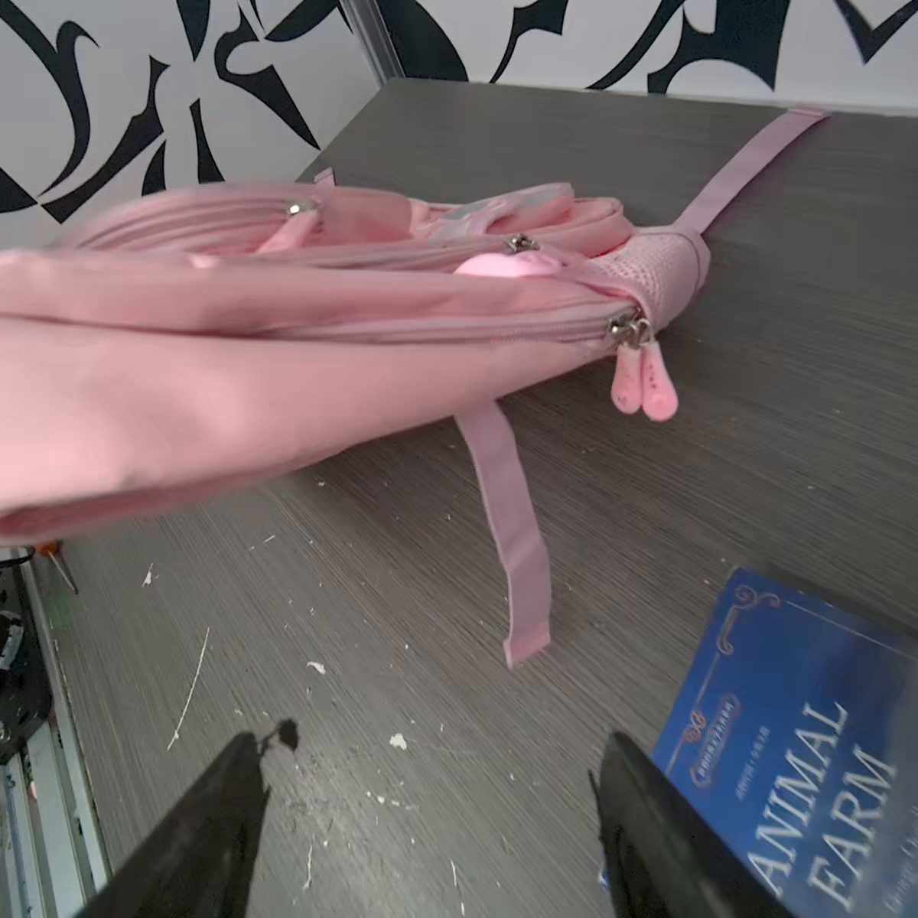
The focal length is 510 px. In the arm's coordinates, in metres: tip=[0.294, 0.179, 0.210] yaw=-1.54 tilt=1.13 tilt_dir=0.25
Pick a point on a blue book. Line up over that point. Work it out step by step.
Blue book: at (804, 716)
Going straight down, the gripper lands at: (597, 813)
Offset right in the picture: about 0.093 m
Offset up in the picture: about 0.030 m
Picture right, in the arm's axes = (cos(yaw), sin(yaw)) = (cos(-1.54), sin(-1.54)) = (0.031, -1.000)
Picture up, in the arm's axes = (-sin(yaw), cos(yaw)) = (1.000, 0.031)
Move = offset right * picture right + offset up * picture up = 0.093 * (0.031, -1.000) + 0.030 * (1.000, 0.031) = (0.033, -0.092) m
New position = tip + move = (0.294, 0.179) + (0.033, -0.092) = (0.327, 0.087) m
Length of the move = sqrt(0.033^2 + (-0.092)^2) = 0.098 m
Lined up already (within 0.02 m)? 0.098 >= 0.02, so no
